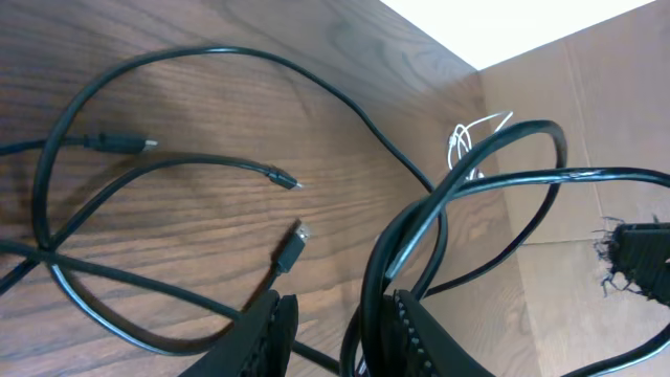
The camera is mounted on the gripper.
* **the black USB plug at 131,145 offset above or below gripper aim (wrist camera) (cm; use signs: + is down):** -1.3
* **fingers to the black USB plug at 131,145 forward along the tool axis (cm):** 10.3
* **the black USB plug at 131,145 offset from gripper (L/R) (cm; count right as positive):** -11.0
